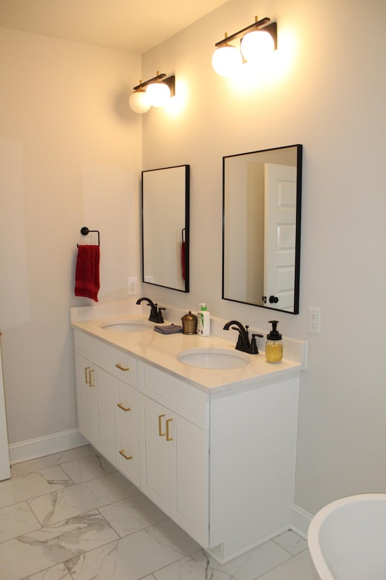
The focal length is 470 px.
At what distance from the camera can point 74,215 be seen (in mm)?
3016

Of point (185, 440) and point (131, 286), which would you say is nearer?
point (185, 440)

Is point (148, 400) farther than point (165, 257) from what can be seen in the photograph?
No

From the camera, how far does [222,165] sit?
2.51 meters

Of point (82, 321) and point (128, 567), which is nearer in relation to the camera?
point (128, 567)

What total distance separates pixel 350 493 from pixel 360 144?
57.0 inches

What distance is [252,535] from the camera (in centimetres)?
212

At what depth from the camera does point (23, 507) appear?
8.14 ft

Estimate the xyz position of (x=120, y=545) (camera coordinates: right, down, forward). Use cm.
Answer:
(-34, 119, 218)

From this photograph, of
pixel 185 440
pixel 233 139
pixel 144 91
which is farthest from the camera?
pixel 144 91

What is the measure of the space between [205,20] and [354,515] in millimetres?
2469

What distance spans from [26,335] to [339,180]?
206 cm

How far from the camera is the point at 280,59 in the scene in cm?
214

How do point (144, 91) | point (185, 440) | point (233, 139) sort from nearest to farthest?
point (185, 440)
point (233, 139)
point (144, 91)

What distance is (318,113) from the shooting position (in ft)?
6.51

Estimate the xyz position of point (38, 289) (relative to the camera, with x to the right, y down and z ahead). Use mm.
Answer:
(-968, -2, 2936)

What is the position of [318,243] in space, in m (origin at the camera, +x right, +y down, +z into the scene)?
(0.54, -0.20, 2.03)

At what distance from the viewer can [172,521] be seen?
2.36m

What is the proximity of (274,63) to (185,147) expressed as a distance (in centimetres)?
80

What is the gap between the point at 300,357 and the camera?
7.03 ft

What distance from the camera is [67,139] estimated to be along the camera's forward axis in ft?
9.66

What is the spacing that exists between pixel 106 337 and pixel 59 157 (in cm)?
118

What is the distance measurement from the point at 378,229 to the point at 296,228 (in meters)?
0.40
